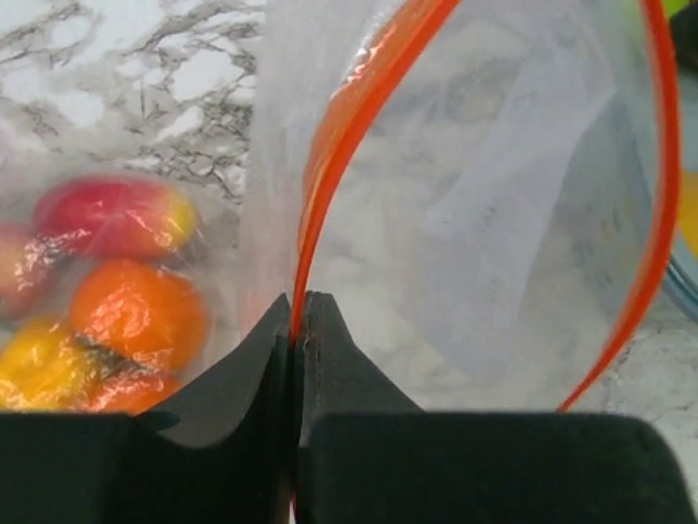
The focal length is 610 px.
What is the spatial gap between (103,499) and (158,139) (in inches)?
18.17

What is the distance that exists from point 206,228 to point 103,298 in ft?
0.343

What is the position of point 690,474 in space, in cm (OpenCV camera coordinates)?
(21.2, 13.1, 38.8)

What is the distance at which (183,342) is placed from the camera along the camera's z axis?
0.367 m

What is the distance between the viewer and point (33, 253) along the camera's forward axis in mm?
382

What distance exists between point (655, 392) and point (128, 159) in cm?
40.3

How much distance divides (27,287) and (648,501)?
0.413 m

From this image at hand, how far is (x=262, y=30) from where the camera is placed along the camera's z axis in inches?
18.54

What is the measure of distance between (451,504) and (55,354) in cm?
36.8

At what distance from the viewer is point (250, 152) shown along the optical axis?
0.449m

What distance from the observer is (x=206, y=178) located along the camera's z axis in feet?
1.478

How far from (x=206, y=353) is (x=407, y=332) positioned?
5.27 inches

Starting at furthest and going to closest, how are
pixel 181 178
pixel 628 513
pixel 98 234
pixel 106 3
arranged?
pixel 106 3 → pixel 181 178 → pixel 98 234 → pixel 628 513

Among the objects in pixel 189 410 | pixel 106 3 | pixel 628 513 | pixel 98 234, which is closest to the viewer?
pixel 628 513

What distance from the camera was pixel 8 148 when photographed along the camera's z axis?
17.36 inches

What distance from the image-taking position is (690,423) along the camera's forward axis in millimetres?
393

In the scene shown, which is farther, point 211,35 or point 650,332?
point 211,35

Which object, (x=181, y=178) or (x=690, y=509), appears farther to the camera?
(x=181, y=178)

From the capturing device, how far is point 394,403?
82mm

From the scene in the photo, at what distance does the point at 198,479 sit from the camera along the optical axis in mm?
46

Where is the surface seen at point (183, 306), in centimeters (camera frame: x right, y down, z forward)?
(-10.0, 2.6, 36.8)

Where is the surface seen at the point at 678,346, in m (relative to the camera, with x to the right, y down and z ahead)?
(0.214, 0.055, 0.402)

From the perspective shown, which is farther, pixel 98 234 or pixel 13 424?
pixel 98 234
